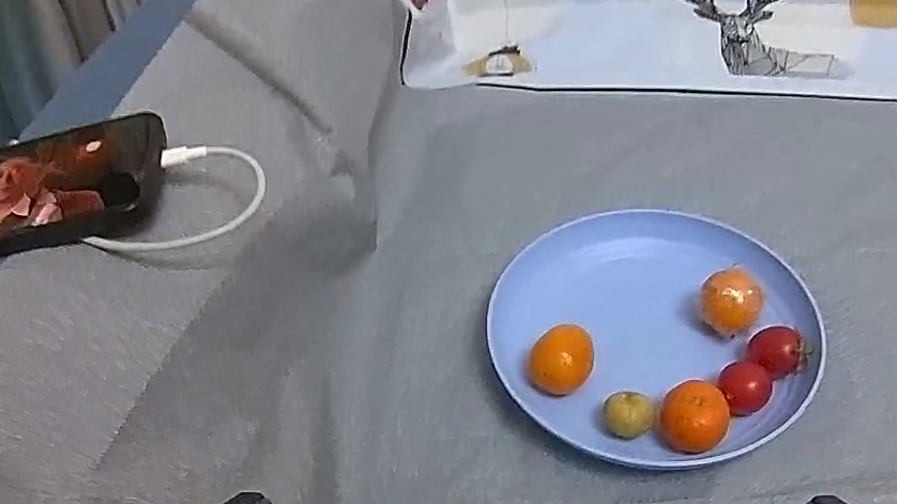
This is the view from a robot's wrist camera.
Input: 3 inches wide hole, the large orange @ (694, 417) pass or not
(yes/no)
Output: Yes
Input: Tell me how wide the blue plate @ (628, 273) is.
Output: Around 7.4 inches across.
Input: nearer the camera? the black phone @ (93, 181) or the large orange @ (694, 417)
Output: The black phone sits closer.
